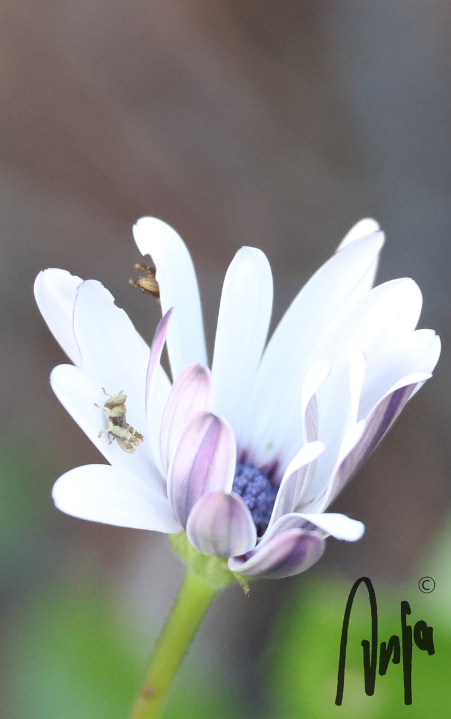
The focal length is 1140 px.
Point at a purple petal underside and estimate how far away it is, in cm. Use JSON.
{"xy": [202, 462], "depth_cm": 12.7}
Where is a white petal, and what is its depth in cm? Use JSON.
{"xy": [303, 343], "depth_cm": 14.8}
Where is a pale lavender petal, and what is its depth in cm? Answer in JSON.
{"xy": [241, 332], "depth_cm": 14.8}
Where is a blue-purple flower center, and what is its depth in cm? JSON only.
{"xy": [255, 493], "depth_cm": 15.1}
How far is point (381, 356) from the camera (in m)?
0.137
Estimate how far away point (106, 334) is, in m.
0.139
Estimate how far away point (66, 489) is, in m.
0.122
